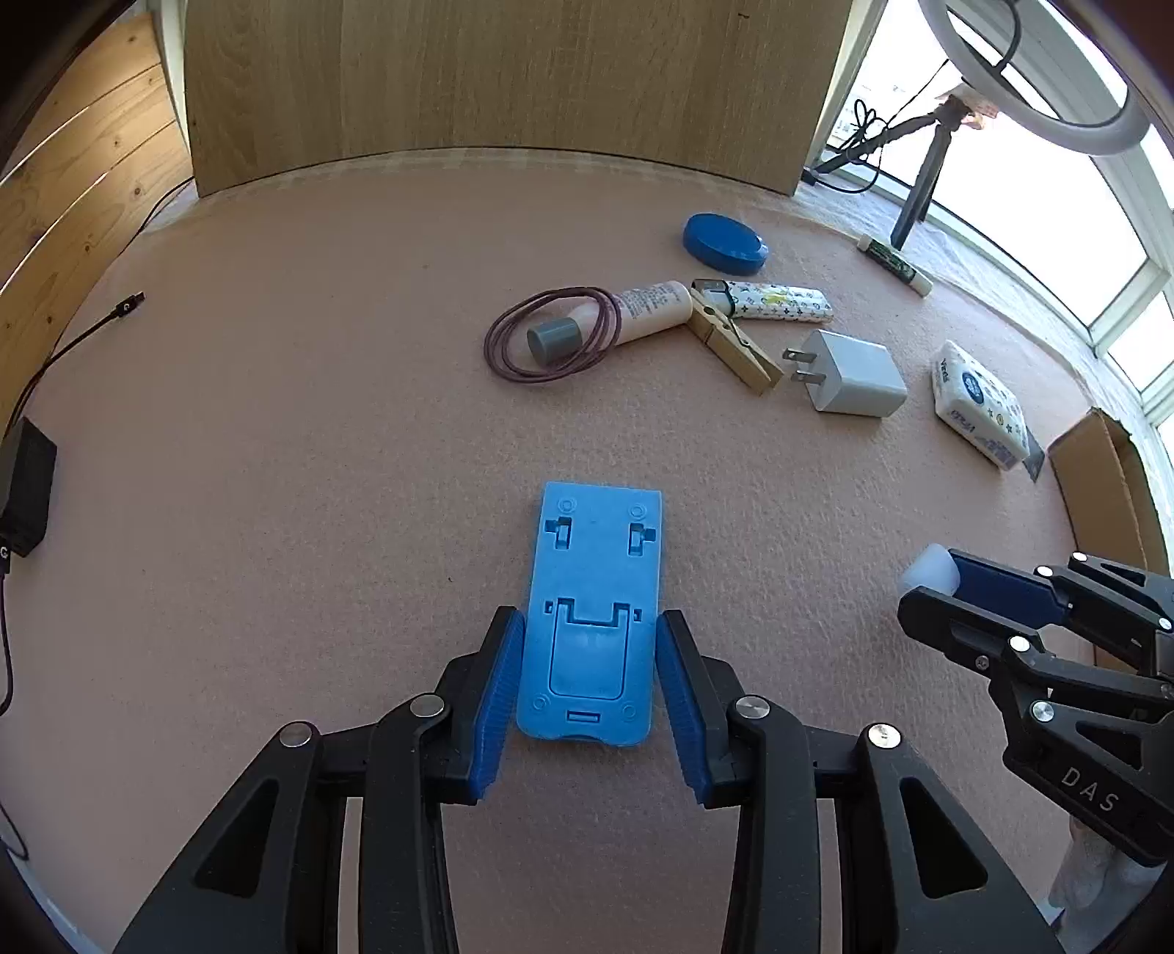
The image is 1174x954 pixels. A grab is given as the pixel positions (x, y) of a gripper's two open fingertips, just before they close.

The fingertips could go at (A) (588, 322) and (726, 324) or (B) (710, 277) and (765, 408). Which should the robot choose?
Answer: B

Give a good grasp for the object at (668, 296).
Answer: [[647, 277], [678, 378]]

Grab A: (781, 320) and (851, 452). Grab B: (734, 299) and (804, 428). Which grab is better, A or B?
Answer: A

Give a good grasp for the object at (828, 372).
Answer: [[812, 327], [860, 452]]

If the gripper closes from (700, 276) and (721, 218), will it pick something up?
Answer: Yes

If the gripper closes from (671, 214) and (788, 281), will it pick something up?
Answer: Yes

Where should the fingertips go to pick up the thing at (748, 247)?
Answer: [[668, 225], [779, 273]]

